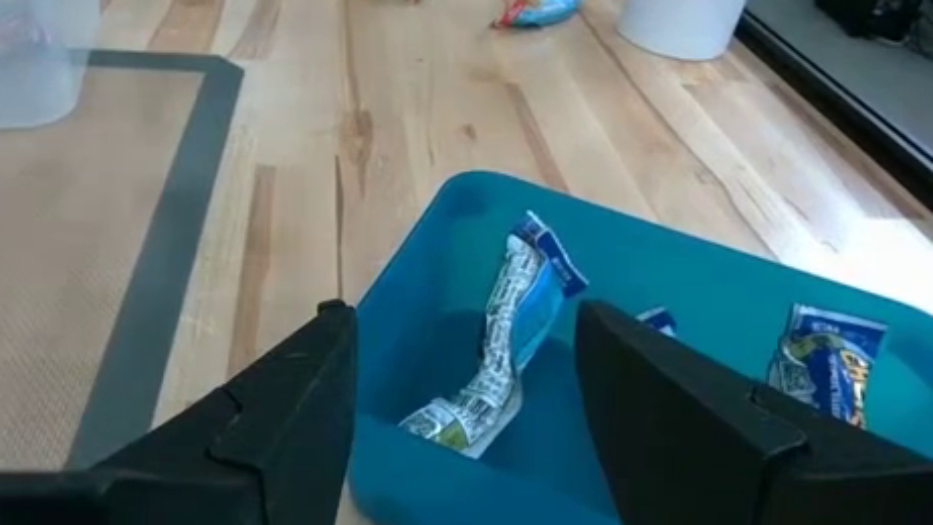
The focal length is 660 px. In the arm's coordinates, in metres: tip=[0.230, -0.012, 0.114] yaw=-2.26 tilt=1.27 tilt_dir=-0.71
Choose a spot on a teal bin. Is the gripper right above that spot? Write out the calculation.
Teal bin: at (715, 313)
Where the gripper would land: below the picture
Gap right in the picture ≈ 0.108 m
Gap up in the picture ≈ 0.100 m
Picture right, in the arm's axes = (cos(yaw), sin(yaw)) = (cos(-2.26), sin(-2.26)) = (-0.636, -0.772)
Picture up, in the arm's axes = (-sin(yaw), cos(yaw)) = (0.772, -0.636)
Move = gap right · picture right + gap up · picture up = 0.108 · (-0.636, -0.772) + 0.100 · (0.772, -0.636) = (0.009, -0.147) m
New position = tip + move = (0.230, -0.012) + (0.009, -0.147) = (0.239, -0.159) m
Length of the move = √(0.009² + (-0.147)²) = 0.147 m
Lined up (within 0.02 m)? 0.147 ≥ 0.02, so no
